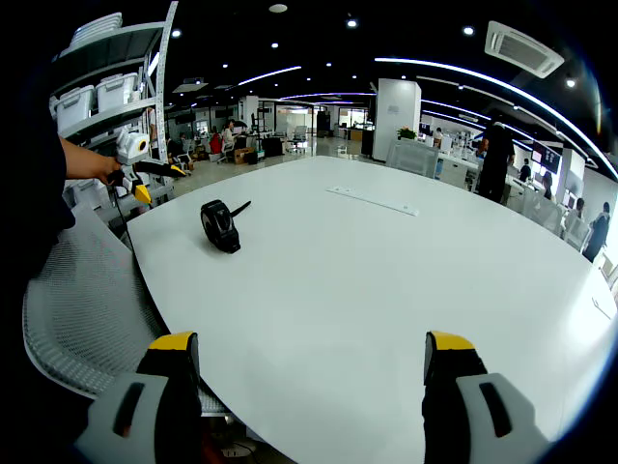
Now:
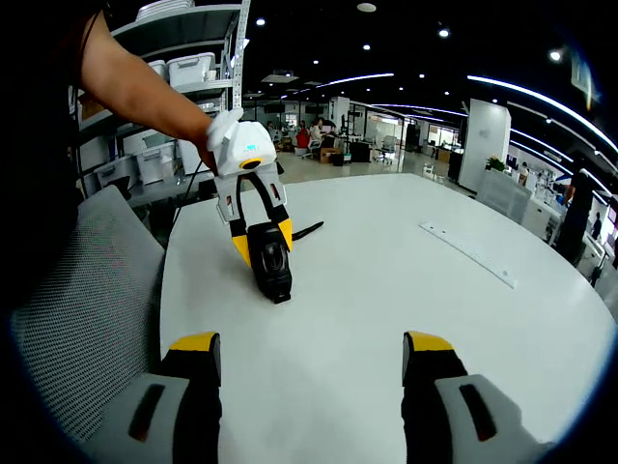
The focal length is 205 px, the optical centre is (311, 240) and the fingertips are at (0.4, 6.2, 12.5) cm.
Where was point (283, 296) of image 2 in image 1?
[235, 246]
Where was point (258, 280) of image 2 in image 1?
[213, 241]
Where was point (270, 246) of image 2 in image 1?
[221, 211]
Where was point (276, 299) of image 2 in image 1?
[231, 249]
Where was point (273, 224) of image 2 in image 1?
[219, 201]
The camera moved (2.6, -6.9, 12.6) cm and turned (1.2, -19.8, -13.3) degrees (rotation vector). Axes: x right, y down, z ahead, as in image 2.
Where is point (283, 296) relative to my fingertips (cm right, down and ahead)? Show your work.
Match in image 1: (235, 246)
Lens distortion: small
With the camera's turn undone = (235, 246) rotated by (-1.2, 19.8, 13.3) degrees = (309, 241)
Shift in y = 241 - 296 = -55 px
Pixels from centre = 241 - 240 = 1 px
Depth = (focal length × move down - pixels from centre × move ahead) / shift = (205 × (-6.9) - 1 × 12.6) / (-55) = (-1414.5 - 12.6) / (-55) = -1427.1 / (-55) = 25.9 cm
Right of the camera ≈ -3.7 cm
Down from the camera ≈ 7.2 cm
From the fingertips = (right, down, depth) - fingertips = (-3.7, 7.2, 25.9) - (0.4, 6.2, 12.5) = (-4.1, 1.0, 13.4) cm
Would the fingertips close on that exact spot? no
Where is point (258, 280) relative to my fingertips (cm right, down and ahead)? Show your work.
Match in image 1: (213, 241)
Lens distortion: small
With the camera's turn undone = (213, 241) rotated by (-1.2, 19.8, 13.3) degrees = (291, 232)
Shift in y = 232 - 280 = -48 px
Pixels from centre = 232 - 240 = -8 px
Depth = (focal length × move down - pixels from centre × move ahead) / shift = (205 × (-6.9) - (-8) × 12.6) / (-48) = (-1414.5 - (-100.8)) / (-48) = -1313.7 / (-48) = 27.4 cm
Right of the camera ≈ -7.4 cm
Down from the camera ≈ 5.6 cm
From the fingertips = (right, down, depth) - fingertips = (-7.4, 5.6, 27.4) - (0.4, 6.2, 12.5) = (-7.8, -0.6, 14.9) cm
Would the fingertips close on that exact spot? no
